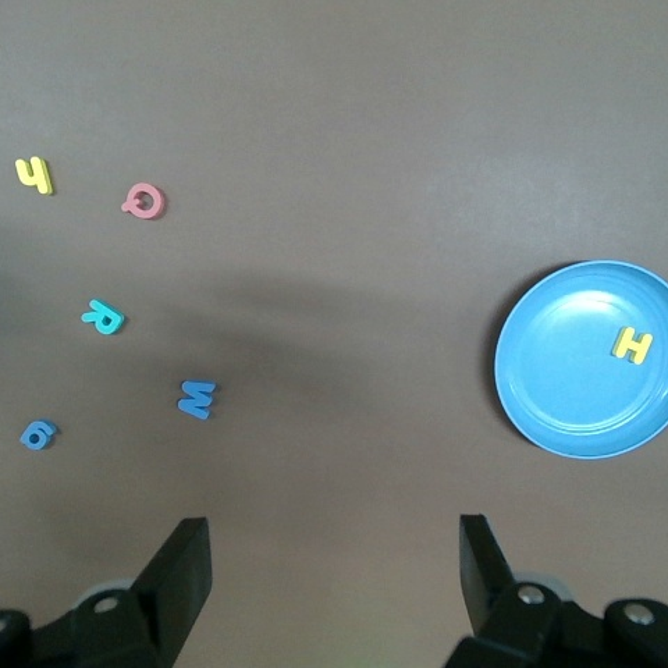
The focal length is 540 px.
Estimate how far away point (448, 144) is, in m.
0.505
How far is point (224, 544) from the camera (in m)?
0.574
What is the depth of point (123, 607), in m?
0.107
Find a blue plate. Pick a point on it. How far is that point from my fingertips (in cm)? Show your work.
Where the fingertips would meet: pixel (334, 532), depth ≈ 16.4 cm
Blue plate: pixel (597, 347), depth ≈ 53.6 cm
Ahead = object depth - fingertip depth = 53.6 - 16.4 = 37.2 cm
Right of the fingertips ≈ 23.8 cm
Down from the fingertips ≈ -4.9 cm
Total distance = √(ahead² + right² + down²) = √(37.2² + 23.8² + (-4.9)²) = 44.4 cm
